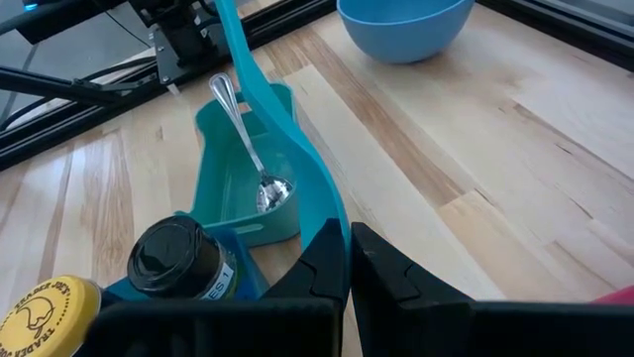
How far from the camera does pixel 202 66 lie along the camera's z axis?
46.8cm

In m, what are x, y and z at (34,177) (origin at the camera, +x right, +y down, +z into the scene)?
(-0.390, -0.003, 0.441)

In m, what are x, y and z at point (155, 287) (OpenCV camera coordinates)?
(-0.081, 0.054, 0.161)

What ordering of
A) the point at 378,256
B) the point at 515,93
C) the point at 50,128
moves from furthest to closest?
the point at 50,128 → the point at 515,93 → the point at 378,256

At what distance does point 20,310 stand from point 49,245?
23.6 cm

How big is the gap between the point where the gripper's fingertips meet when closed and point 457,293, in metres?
0.05

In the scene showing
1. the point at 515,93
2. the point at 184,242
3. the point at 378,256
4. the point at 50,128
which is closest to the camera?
the point at 378,256

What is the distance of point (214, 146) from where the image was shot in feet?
1.09

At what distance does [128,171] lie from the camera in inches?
15.57

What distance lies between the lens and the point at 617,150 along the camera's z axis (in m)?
0.25

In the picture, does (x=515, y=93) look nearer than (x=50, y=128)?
Yes

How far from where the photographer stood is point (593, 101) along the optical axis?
0.927 feet

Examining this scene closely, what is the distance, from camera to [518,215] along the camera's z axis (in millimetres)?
241

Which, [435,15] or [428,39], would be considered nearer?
[435,15]

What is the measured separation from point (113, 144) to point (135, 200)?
12.9 cm

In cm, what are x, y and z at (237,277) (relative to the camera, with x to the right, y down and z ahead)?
(-4.9, 6.0, 19.8)

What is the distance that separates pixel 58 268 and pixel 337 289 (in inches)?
15.13

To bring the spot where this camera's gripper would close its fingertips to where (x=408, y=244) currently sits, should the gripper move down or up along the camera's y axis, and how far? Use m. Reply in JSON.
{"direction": "down", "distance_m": 0.032}

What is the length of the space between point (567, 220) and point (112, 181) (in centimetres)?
45.9

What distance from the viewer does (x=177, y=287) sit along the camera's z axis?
0.16m

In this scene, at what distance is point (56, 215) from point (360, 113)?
1.231 ft

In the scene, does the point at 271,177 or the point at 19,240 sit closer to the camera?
the point at 271,177

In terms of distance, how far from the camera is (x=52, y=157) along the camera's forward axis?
0.46 meters

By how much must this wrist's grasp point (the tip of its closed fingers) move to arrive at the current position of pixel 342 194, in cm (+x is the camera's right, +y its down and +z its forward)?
(1.2, -0.5, 18.4)

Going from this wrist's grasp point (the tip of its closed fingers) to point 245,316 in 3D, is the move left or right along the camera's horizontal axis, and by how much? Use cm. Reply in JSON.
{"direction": "left", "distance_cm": 1.8}

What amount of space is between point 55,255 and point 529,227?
1.473 ft

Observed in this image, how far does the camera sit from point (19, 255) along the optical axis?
35.4cm
